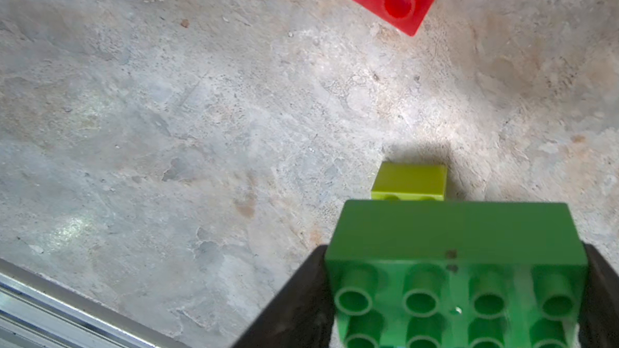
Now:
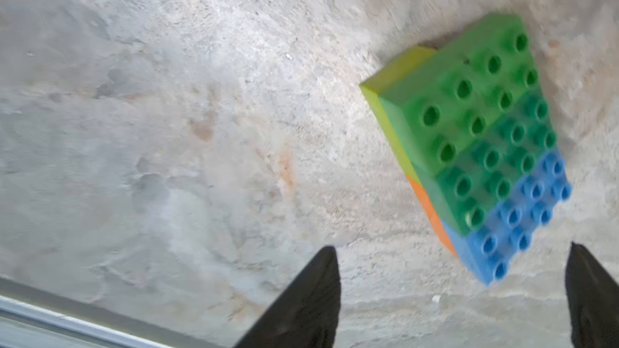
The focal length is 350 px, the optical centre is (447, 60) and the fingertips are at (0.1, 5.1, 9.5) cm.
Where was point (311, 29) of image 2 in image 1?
[328, 127]
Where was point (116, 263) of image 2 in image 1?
[188, 309]
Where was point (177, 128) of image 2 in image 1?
[225, 206]
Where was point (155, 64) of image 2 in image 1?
[204, 155]
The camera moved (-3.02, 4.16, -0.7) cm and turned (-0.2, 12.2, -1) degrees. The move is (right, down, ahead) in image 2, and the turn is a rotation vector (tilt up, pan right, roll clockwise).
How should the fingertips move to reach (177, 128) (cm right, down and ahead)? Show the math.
In image 1: (225, 206)
Lens distortion: small
Corrected for the turn = (225, 206) rotated by (0.2, -12.2, 1) degrees = (99, 226)
Shift in y = 226 - 128 = 98 px
Pixels from centre = 226 - 60 = 166 px
Depth = (focal length × move down - pixels from centre × move ahead) / shift = (350 × 4.16 - 166 × (-0.7)) / 98 = (1456 - (-116.2)) / 98 = 1572.2 / 98 = 16.0 cm
Right of the camera ≈ -12.3 cm
Down from the camera ≈ 2.9 cm
From the fingertips = (right, down, depth) - fingertips = (-12.3, 2.9, 16.0) - (0.1, 5.1, 9.5) = (-12.4, -2.2, 6.5) cm
Between the fingers? no
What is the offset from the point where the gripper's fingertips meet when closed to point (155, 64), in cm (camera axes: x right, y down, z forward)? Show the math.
In image 1: (204, 155)
Lens distortion: small
Corrected for the turn = (204, 155) rotated by (0.2, -12.2, 1) degrees = (70, 167)
Shift in y = 167 - 64 = 103 px
Pixels from centre = 167 - 60 = 107 px
Depth = (focal length × move down - pixels from centre × move ahead) / shift = (350 × 4.16 - 107 × (-0.7)) / 103 = (1456 - (-74.9)) / 103 = 1530.9 / 103 = 14.9 cm
Right of the camera = (x - centre x) × depth / focal length = (155 - 447) × 14.9 / 350 = -12.4 cm
Down from the camera = (y - centre y) × depth / focal length = (64 - 60) × 14.9 / 350 = 0.2 cm
From the fingertips = (right, down, depth) - fingertips = (-12.4, 0.2, 14.9) - (0.1, 5.1, 9.5) = (-12.5, -4.9, 5.4) cm
Between the fingers? no
